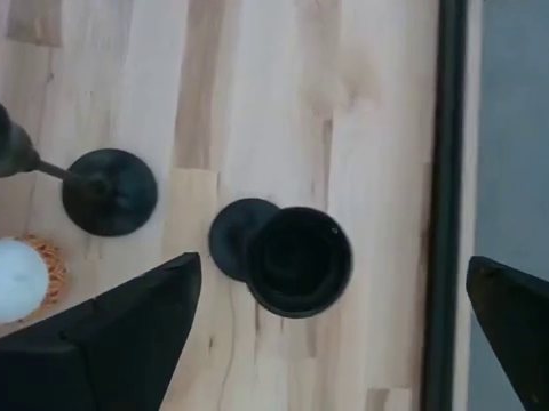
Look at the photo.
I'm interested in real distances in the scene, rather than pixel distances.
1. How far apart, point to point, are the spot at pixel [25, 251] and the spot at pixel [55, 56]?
15 cm
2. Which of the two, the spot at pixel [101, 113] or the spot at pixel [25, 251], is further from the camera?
The spot at pixel [101, 113]
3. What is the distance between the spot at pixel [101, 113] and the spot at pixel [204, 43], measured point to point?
10 cm
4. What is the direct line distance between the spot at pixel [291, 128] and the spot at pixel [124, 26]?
16 cm
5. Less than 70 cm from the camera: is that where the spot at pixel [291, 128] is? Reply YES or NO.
YES
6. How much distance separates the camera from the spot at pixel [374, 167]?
32 cm
